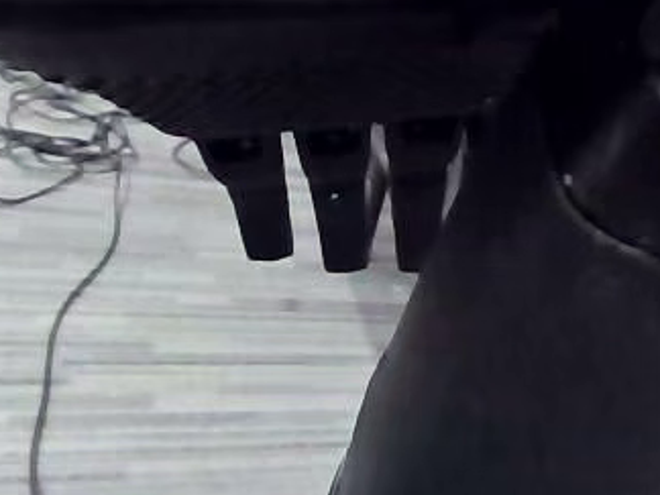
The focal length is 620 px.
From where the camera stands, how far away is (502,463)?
0.246ft

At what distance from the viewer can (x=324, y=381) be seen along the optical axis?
93.6cm

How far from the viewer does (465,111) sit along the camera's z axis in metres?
0.07

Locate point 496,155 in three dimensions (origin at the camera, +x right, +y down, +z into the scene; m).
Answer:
(0.018, -0.010, 0.067)

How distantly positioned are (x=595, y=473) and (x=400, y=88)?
51 millimetres

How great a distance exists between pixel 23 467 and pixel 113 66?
0.79 meters

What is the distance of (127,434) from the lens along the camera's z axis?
79.6 cm

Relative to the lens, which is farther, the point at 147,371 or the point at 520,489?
the point at 147,371

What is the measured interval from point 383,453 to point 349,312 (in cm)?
100.8

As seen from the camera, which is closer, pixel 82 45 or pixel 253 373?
pixel 82 45

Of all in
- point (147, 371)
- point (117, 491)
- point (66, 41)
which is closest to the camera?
point (66, 41)

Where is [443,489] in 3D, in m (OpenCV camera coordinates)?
(0.015, 0.033, 0.082)

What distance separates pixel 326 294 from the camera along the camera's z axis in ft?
3.71

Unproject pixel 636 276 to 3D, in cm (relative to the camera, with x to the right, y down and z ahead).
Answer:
(3.1, 0.3, 5.9)

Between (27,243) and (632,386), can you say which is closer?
(632,386)

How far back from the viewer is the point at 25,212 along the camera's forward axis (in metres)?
1.14

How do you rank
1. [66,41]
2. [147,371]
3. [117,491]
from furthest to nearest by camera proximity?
[147,371] > [117,491] > [66,41]

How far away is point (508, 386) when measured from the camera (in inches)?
2.80

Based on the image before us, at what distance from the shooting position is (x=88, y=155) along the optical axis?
4.371 ft

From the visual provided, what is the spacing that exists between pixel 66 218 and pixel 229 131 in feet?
3.77

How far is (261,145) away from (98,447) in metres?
0.77

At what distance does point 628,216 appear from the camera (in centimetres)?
5.7

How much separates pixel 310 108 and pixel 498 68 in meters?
0.02
